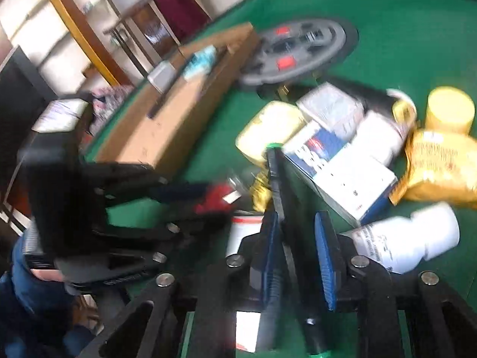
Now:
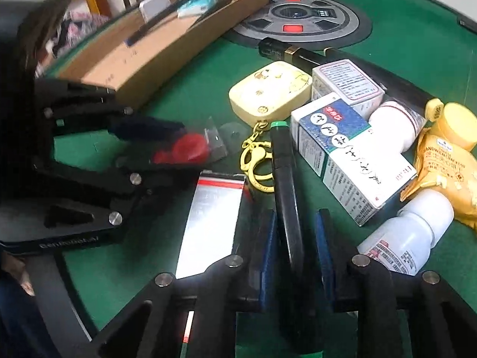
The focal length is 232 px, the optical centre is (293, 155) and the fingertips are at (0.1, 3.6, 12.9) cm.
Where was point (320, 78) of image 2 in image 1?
[304, 111]
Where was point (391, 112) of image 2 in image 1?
[372, 123]
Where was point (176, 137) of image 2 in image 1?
[207, 191]
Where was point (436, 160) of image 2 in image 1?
[421, 156]
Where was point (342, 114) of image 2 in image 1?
[322, 142]
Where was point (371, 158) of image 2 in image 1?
[350, 175]
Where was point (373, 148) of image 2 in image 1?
[352, 164]
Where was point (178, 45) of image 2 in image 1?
[194, 109]
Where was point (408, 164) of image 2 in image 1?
[388, 171]
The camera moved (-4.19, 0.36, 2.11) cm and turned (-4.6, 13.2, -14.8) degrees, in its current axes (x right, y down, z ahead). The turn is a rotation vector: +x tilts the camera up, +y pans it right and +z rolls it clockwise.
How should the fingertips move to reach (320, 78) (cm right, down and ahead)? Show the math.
Same point in image 1: (304, 111)
Lens distortion: small
With the camera's turn undone = (304, 111) rotated by (4.6, -13.2, 14.8) degrees = (264, 88)
Disparity in x = 264 - 320 = -56 px
Pixels from centre = 264 - 293 = -29 px
Depth = (focal length * move right - pixels from centre * move ahead) / disparity = (232 * (-4.19) - (-29) * 2.11) / (-56) = (-972.08 - (-61.19)) / (-56) = -910.89 / (-56) = 16.3 cm
Right of the camera ≈ 2.0 cm
Down from the camera ≈ -5.6 cm
Offset = (right, down, depth) - fingertips = (2.0, -5.6, 16.3) - (0.1, 3.6, 12.9) = (1.9, -9.2, 3.4) cm
Between the fingers? no
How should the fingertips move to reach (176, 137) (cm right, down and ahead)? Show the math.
Same point in image 1: (207, 191)
Lens distortion: noticeable, but triangulation still works here
With the camera's turn undone = (207, 191) rotated by (4.6, -13.2, 14.8) degrees = (136, 142)
Disparity in x = 136 - 176 = -40 px
Pixels from centre = 136 - 293 = -157 px
Depth = (focal length * move right - pixels from centre * move ahead) / disparity = (232 * (-4.19) - (-157) * 2.11) / (-40) = (-972.08 - (-331.27)) / (-40) = -640.81 / (-40) = 16.0 cm
Right of the camera ≈ -8.9 cm
Down from the camera ≈ -1.4 cm
Offset = (right, down, depth) - fingertips = (-8.9, -1.4, 16.0) - (0.1, 3.6, 12.9) = (-9.0, -5.0, 3.1) cm
Between the fingers? no
